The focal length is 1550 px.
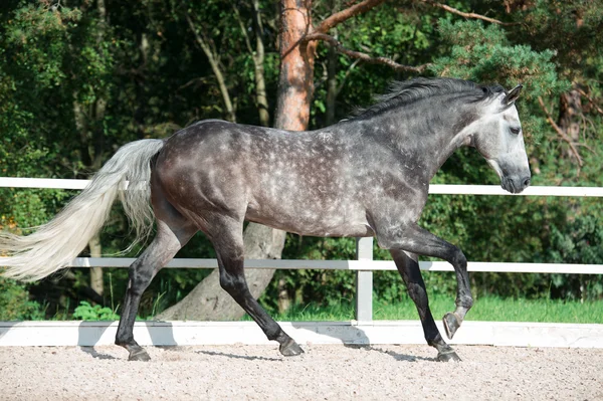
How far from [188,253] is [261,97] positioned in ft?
10.2

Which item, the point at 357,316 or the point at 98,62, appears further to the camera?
the point at 98,62

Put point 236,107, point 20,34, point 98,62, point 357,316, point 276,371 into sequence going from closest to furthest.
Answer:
point 276,371 → point 357,316 → point 20,34 → point 98,62 → point 236,107

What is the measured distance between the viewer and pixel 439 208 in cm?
2187

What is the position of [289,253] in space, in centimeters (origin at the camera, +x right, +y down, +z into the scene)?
(-18, 82, 2394)

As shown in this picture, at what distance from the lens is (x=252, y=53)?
25.8 metres

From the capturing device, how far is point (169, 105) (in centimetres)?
2892

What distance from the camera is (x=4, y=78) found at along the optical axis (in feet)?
70.0

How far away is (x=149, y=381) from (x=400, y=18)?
12967 mm

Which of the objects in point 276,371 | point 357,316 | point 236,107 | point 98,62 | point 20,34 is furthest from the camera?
point 236,107

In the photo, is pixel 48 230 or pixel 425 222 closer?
pixel 48 230

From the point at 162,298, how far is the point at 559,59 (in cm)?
861

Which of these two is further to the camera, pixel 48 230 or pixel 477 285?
pixel 477 285

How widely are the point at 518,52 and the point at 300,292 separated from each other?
36.0 feet

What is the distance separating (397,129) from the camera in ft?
37.9

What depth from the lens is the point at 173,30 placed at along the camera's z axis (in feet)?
94.5

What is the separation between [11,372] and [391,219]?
288 centimetres

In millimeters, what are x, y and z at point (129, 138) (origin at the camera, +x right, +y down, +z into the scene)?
(-3146, -1137, 28266)

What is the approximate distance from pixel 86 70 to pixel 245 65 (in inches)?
127

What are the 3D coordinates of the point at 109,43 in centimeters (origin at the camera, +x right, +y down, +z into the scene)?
(-309, -252, 2487)

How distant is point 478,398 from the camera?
8977mm

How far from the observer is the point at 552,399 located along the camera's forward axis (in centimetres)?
909

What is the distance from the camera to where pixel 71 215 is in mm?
11648
